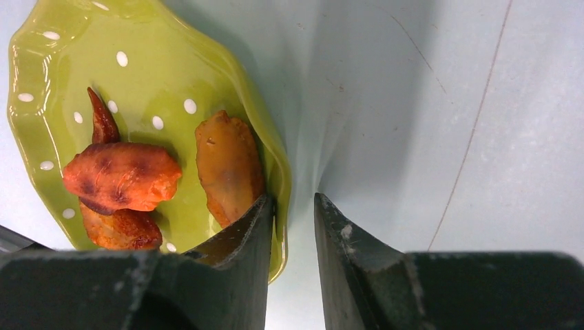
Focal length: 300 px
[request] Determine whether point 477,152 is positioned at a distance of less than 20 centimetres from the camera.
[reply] Yes
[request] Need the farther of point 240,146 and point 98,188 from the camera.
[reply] Point 98,188
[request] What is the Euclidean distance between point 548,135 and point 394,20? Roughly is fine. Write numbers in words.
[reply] Seven centimetres
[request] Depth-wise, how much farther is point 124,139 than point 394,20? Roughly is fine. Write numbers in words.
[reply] Six centimetres
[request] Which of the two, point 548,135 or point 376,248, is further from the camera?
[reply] Point 548,135
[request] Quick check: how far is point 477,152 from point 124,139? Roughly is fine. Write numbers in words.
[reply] Eighteen centimetres
